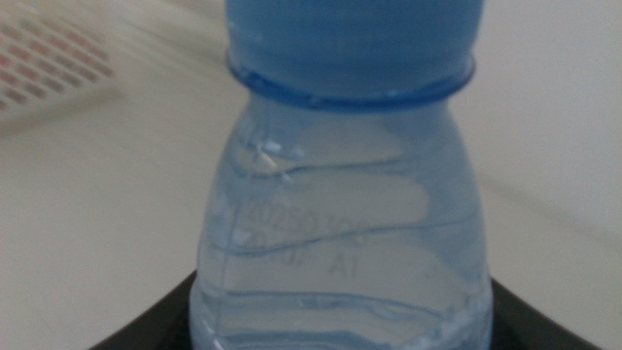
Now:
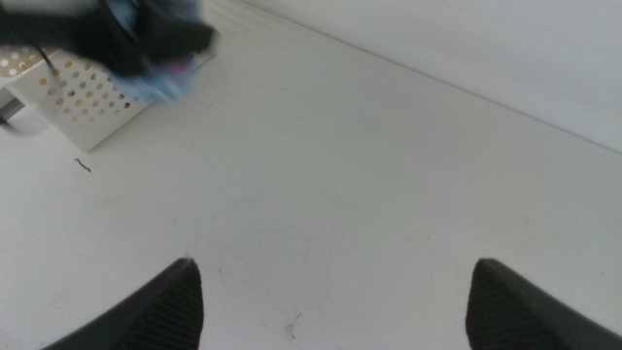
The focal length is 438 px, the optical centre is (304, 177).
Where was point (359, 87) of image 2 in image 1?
[325, 159]
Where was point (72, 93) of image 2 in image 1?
out of view
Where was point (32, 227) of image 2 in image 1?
out of view
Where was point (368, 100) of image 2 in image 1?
[337, 177]
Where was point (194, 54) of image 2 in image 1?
moved
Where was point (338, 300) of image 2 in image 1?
out of view
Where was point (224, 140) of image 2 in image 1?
[68, 201]
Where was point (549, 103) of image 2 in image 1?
out of view
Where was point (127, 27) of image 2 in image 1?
moved
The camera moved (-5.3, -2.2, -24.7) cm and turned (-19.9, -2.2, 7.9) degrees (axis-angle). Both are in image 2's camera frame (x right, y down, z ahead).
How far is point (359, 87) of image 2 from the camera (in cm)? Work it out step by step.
Match in image 1: (325, 159)
Lens distortion: small
With the camera's turn undone = (325, 159) rotated by (19.9, 2.2, -7.9) degrees = (330, -6)
Disparity in y = -6 - 87 = -93 px
Pixels from centre = -6 - 177 = -183 px
Depth = (focal length · move down - pixels from centre · move ahead) / disparity = (438 · (-2.2) - (-183) · (-24.7)) / (-93) = (-963.6 - 4520.1) / (-93) = -5483.7 / (-93) = 59.0 cm
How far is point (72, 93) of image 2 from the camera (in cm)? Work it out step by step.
Match in image 1: out of view, so can't triangulate
Depth ≈ 47.0 cm
